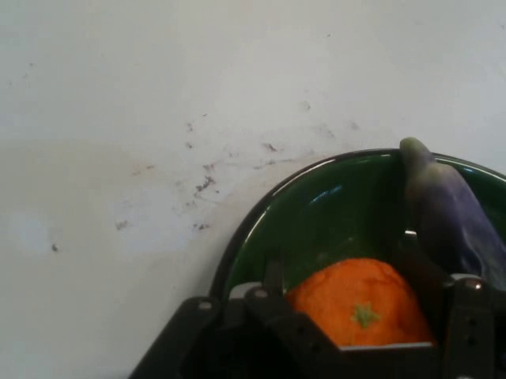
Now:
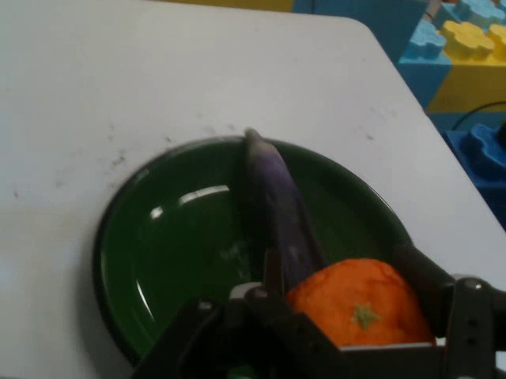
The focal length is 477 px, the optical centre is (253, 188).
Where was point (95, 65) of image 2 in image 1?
[157, 31]
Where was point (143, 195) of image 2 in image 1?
[261, 255]
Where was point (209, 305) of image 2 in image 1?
on the gripper
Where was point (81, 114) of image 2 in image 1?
[144, 107]
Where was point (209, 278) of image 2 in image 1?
out of view
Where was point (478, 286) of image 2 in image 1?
on the gripper
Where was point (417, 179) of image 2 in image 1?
out of view
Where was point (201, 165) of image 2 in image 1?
[335, 196]
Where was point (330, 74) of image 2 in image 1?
[468, 48]
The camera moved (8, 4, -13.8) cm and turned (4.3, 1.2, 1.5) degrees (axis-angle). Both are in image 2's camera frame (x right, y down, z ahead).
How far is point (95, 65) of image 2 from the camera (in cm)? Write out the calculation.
Same point in image 1: (157, 31)
Lens distortion: small
Without the rotation = (157, 31) rotated by (-4.3, -1.2, -1.5) degrees = (145, 72)
Parallax in x = 145 - 95 = 50 px
Pixels from centre = 145 - 253 = -108 px
Depth = (focal length × move right - pixels from centre × move ahead) / parallax = (477 × 8 - (-108) × (-13.8)) / 50 = (3816 - 1490.4) / 50 = 2325.6 / 50 = 46.5 cm
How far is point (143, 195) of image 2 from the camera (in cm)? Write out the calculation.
Same point in image 1: (261, 255)
Lens distortion: small
Without the rotation = (261, 255) rotated by (-4.3, -1.2, -1.5) degrees = (253, 292)
Parallax in x = 253 - 143 = 110 px
Pixels from centre = 253 - 253 = 0 px
Depth = (focal length × move right - pixels from centre × move ahead) / parallax = (477 × 8 - 0 × (-13.8)) / 110 = (3816 - 0) / 110 = 3816 / 110 = 34.7 cm
